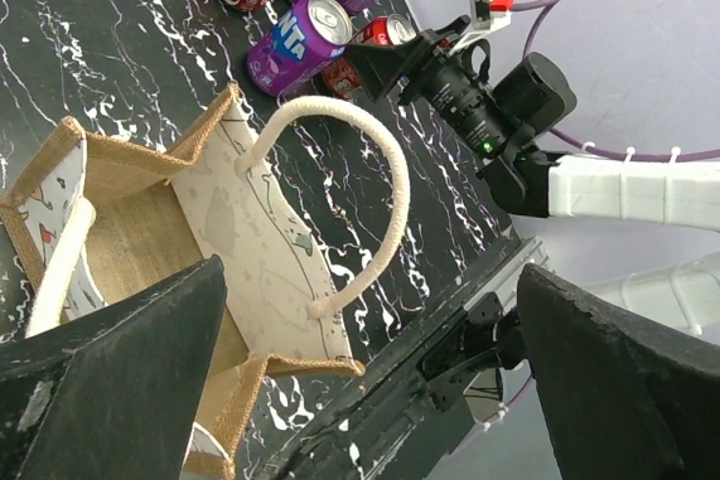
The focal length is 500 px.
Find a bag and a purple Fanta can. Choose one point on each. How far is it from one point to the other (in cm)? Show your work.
Bag: at (199, 199), depth ~ 41.0 cm
Purple Fanta can: at (312, 34), depth ~ 46.8 cm
Difference across the image ~ 18.0 cm
Depth difference = 46.8 - 41.0 = 5.8 cm
Straight-line distance = sqrt(difference across the image**2 + depth difference**2) = sqrt(18.0**2 + 5.8**2) = 18.9 cm
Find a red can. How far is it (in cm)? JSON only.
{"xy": [392, 29], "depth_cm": 54.7}
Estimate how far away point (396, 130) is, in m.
0.689
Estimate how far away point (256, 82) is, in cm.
53.4
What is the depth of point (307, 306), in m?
0.353
